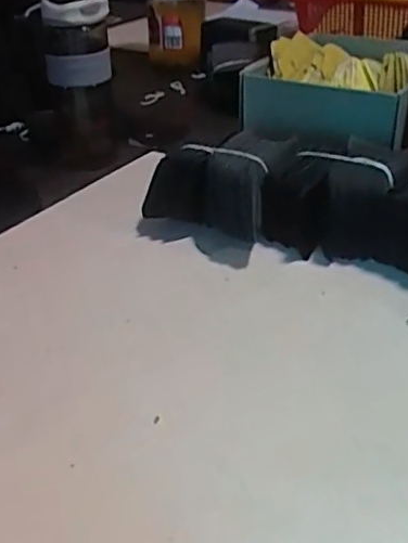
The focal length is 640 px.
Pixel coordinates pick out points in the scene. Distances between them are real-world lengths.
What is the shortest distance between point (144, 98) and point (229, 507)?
73.1cm

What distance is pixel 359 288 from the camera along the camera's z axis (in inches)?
22.15

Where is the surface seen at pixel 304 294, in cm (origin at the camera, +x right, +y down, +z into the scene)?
(8.4, 1.8, 55.5)

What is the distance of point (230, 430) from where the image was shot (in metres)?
0.439

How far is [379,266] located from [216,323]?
0.165 m

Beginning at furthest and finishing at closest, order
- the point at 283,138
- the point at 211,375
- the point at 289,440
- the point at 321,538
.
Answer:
1. the point at 283,138
2. the point at 211,375
3. the point at 289,440
4. the point at 321,538

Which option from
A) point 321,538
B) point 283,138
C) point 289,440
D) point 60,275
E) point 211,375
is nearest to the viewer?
point 321,538

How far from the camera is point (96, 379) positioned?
0.477m

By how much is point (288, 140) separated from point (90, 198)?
0.228 metres

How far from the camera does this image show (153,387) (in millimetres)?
468

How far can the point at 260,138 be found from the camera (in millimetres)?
648

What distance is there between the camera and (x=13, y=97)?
893 millimetres

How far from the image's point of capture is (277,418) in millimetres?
444

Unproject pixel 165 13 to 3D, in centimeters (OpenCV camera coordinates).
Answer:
(-6.5, -44.3, 106.9)

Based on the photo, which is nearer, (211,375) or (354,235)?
(211,375)

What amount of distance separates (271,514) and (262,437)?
0.053 metres

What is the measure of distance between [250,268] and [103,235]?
155 millimetres

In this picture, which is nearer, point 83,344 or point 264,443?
point 264,443

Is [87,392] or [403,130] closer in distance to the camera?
[87,392]

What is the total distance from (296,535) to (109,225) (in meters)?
0.367

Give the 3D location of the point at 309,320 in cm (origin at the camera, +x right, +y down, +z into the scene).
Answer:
(8.3, 3.8, 52.4)

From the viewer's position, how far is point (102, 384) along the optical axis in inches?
18.58

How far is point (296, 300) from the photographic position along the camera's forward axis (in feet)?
1.789
